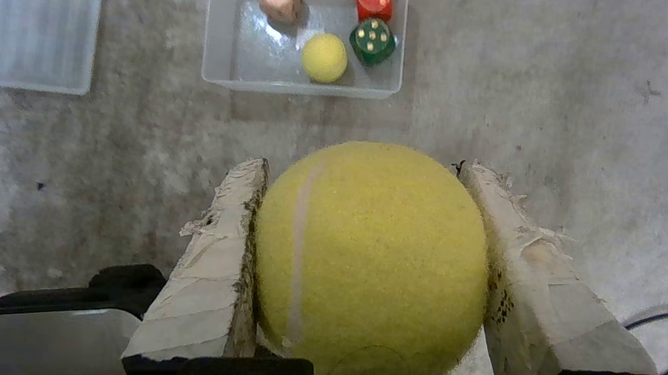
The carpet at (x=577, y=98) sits 560 mm from the camera.
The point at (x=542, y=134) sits 562 mm from the camera.
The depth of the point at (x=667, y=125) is 555 mm.
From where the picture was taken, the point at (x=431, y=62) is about 574 mm away.
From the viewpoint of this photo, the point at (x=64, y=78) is 612 mm away.
